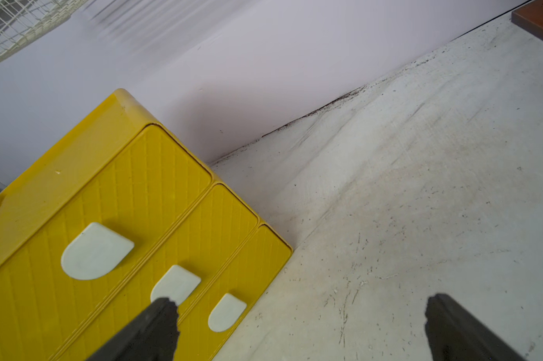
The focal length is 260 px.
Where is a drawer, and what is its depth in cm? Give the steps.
Position in the image: (31, 304)
Opposite edges: (34, 233), (106, 300)
Size in pixels = sqrt((106 - 34)^2 + (300 - 233)^2) = 98 px
Actual size ≈ 6.9 cm
Depth = focal length * actual size / size in pixels = 260 * 6.9 / 98 = 18.3 cm
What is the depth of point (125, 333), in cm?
7.5
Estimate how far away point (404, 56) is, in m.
0.447
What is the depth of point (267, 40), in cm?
41.8
